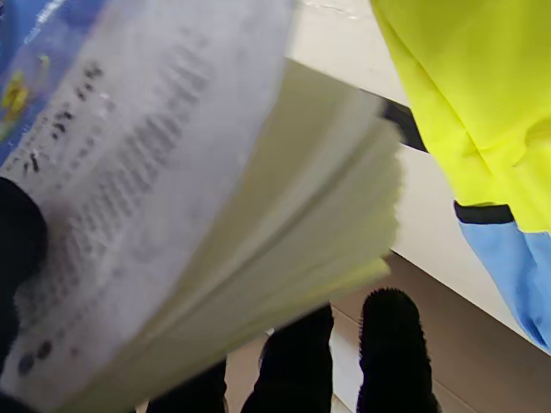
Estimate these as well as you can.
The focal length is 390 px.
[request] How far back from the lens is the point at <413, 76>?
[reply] 0.178 meters
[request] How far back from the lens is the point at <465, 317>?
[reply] 0.476 meters
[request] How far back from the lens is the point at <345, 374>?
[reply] 0.487 meters
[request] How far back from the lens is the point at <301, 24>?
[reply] 0.307 meters
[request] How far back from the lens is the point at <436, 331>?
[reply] 0.472 meters
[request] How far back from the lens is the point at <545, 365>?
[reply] 0.444 meters
